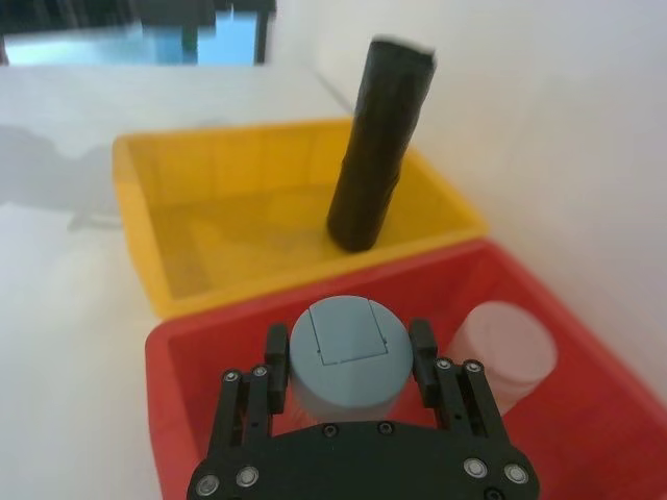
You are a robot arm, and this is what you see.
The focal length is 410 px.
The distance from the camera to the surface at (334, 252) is 0.36 m.
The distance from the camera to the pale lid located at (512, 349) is 0.21 m.
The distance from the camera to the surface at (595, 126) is 0.28 m.
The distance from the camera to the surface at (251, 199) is 0.38 m.
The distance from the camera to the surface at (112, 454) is 0.22 m.
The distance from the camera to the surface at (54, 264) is 0.30 m.
